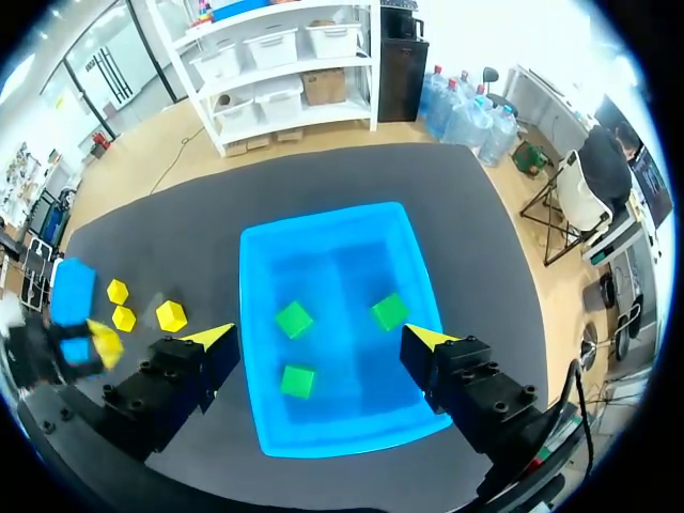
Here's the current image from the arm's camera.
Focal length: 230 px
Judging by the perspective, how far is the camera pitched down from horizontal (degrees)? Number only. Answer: 68
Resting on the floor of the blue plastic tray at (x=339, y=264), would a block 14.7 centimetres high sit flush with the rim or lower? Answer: no
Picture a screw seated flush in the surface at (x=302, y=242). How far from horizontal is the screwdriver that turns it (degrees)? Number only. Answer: 0
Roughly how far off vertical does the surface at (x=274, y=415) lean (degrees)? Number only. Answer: 2
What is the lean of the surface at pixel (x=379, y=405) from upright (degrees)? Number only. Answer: 88
